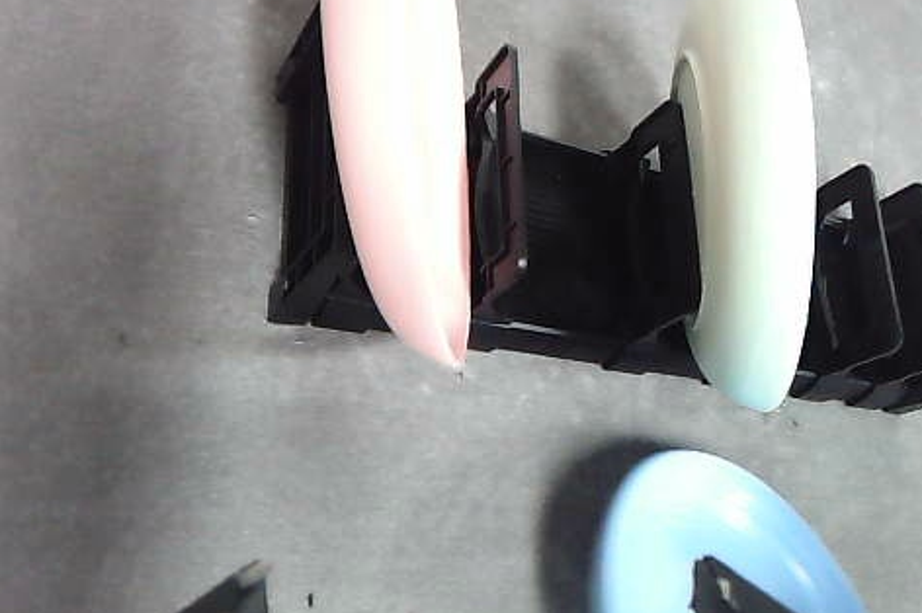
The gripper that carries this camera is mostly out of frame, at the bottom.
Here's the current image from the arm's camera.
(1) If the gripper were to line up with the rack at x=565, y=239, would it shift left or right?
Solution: The side of the gripper that the rack at x=565, y=239 is on is the right.
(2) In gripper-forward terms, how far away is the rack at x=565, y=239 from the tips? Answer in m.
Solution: The fingertips would come level with the rack at x=565, y=239 after a forward move of 0.344 meters.
